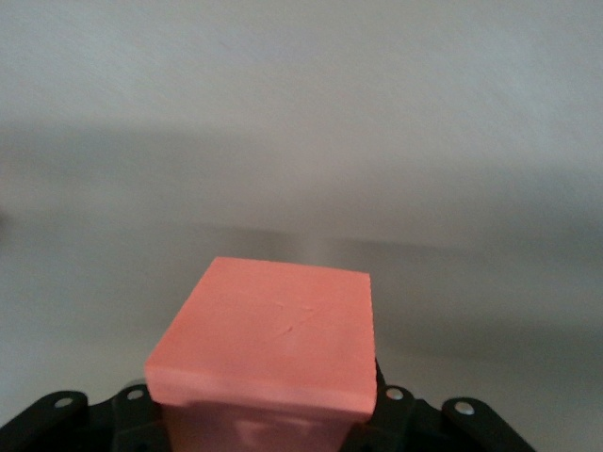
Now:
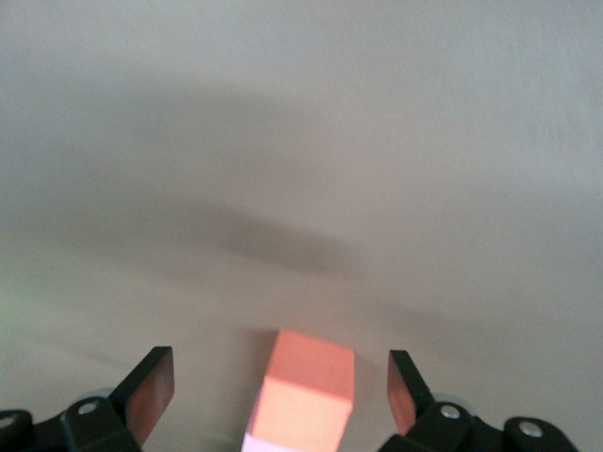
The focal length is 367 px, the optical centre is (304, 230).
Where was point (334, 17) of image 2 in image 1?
[436, 195]
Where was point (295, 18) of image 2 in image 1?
[397, 200]
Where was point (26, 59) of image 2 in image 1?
[114, 269]
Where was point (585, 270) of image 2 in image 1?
out of view
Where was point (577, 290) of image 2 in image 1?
out of view
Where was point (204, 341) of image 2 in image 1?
out of view
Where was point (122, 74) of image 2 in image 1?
hidden
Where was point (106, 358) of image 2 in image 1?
out of view
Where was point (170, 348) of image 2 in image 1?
on the gripper
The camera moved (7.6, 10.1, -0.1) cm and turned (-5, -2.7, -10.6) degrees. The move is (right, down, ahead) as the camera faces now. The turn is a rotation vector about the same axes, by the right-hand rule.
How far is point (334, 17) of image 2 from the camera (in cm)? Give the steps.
Match in image 1: (436, 195)
Lens distortion: small
With the camera's turn undone = (436, 195) rotated by (5, 2.7, 10.6) degrees = (464, 189)
Parallax in y = 189 - 17 = 172 px
Pixels from centre = 189 - 230 = -41 px
Depth = (focal length × move down - pixels from centre × move ahead) / parallax = (367 × 10.1 - (-41) × (-0.1)) / 172 = (3706.7 - 4.1) / 172 = 3702.6 / 172 = 21.5 cm
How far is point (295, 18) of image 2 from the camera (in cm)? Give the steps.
Match in image 1: (397, 200)
Lens distortion: small
With the camera's turn undone = (397, 200) rotated by (5, 2.7, 10.6) degrees = (424, 187)
Parallax in y = 187 - 18 = 169 px
Pixels from centre = 187 - 230 = -43 px
Depth = (focal length × move down - pixels from centre × move ahead) / parallax = (367 × 10.1 - (-43) × (-0.1)) / 169 = (3706.7 - 4.3) / 169 = 3702.4 / 169 = 21.9 cm
